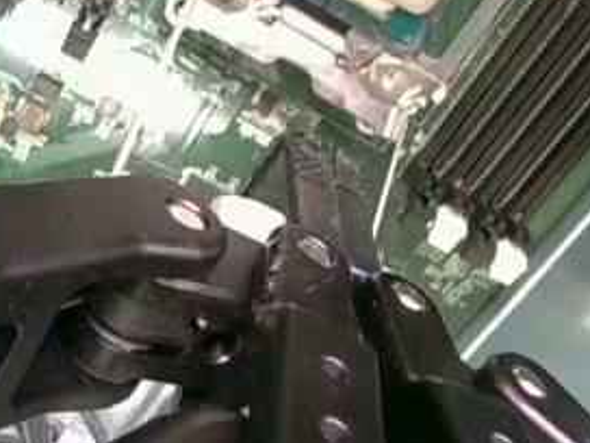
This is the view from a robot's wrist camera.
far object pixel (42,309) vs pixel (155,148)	Pixel (155,148)
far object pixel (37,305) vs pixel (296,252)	Pixel (296,252)
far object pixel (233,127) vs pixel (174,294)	Pixel (233,127)
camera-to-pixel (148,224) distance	11 centimetres
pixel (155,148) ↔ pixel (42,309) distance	14 centimetres
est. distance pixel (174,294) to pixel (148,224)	1 centimetre
